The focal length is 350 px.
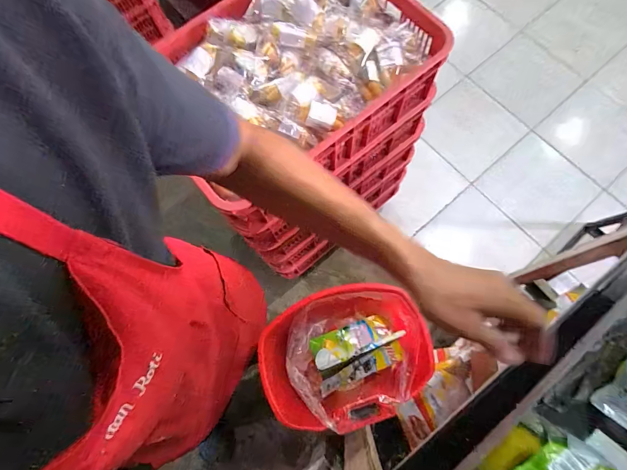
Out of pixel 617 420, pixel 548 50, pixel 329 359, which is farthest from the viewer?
pixel 548 50

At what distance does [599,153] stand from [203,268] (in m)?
2.167

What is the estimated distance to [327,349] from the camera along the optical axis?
0.863 meters

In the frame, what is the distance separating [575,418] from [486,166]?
1.320m

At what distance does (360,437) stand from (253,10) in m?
1.025

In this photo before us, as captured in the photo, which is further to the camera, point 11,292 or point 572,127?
point 572,127

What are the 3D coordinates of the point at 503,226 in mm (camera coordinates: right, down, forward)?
(814, -37, 1449)

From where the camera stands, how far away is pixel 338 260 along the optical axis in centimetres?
145.6

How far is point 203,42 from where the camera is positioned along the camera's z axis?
771mm

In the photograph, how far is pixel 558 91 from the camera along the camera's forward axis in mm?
1796

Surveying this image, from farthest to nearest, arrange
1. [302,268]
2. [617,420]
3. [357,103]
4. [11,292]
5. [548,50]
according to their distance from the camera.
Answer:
[548,50]
[302,268]
[357,103]
[617,420]
[11,292]

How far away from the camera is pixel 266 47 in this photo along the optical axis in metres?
0.748

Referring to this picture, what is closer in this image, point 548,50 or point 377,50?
point 377,50

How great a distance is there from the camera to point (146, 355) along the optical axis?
32.0 cm

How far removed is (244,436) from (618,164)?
220.3cm

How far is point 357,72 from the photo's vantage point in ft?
2.450

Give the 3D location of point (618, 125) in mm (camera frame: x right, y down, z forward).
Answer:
(1580, -567, 1737)

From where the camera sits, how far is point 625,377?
368 millimetres

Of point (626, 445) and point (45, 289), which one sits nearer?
point (45, 289)

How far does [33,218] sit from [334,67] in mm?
651

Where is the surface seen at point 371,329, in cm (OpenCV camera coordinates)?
(15.1, 24.4, 88.9)

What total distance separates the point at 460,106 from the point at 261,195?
59.95 inches

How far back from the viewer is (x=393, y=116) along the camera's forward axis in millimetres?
807
